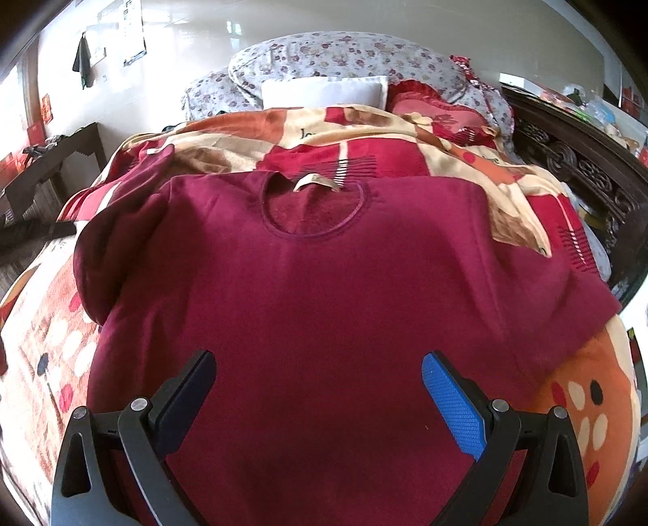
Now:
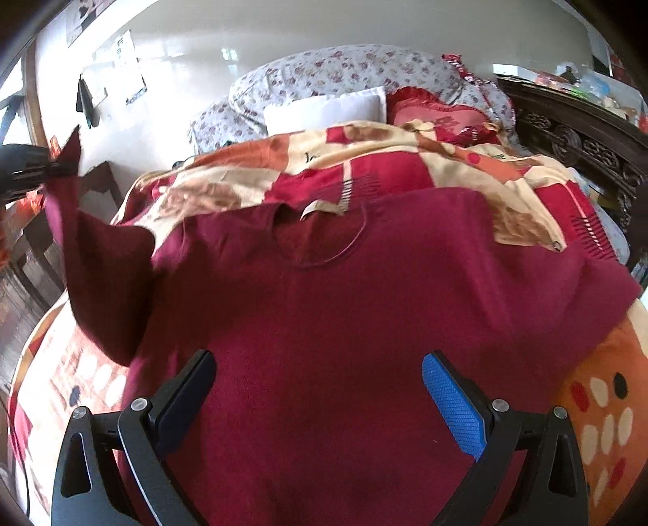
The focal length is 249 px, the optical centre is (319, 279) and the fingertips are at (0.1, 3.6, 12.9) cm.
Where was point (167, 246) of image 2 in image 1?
[150, 205]
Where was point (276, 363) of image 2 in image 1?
[262, 336]
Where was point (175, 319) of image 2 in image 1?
[154, 282]
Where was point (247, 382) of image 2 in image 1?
[230, 354]
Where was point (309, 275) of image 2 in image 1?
[301, 246]
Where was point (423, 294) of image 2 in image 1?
[418, 279]
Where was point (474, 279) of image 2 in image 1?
[469, 271]
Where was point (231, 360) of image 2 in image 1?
[213, 329]
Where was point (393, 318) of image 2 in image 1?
[387, 299]
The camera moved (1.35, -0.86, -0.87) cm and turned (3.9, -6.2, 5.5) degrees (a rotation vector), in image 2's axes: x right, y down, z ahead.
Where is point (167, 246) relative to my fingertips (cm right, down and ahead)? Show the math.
Same point in image 1: (150, 205)
Lens distortion: too large to triangulate
Depth by eye ≈ 25.2 cm
Right of the camera ≈ -17.9 cm
Down from the camera ≈ -3.9 cm
Offset = (right, down, depth) - fingertips = (-17.9, -3.9, 25.2) - (0.1, 3.6, 12.9) = (-18.0, -7.5, 12.3) cm
Is that point where the fingertips would close? no
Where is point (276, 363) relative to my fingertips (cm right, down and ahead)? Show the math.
Same point in image 1: (262, 336)
Lens distortion: small
Corrected for the turn = (262, 336) rotated by (-3.9, 6.2, -5.5) degrees = (295, 357)
Shift in x = 295 - 276 = 19 px
Pixels from centre = 295 - 319 = -24 px
Depth = (focal length · move right - pixels from centre · move ahead) / shift = (249 · 1.35 - (-24) · (-0.87)) / 19 = (336.15 - 20.88) / 19 = 315.27 / 19 = 16.6 cm
Right of the camera ≈ -3.0 cm
Down from the camera ≈ 5.9 cm
Offset = (right, down, depth) - fingertips = (-3.0, 5.9, 16.6) - (0.1, 3.6, 12.9) = (-3.1, 2.3, 3.7) cm
Is that point where the fingertips would close? no
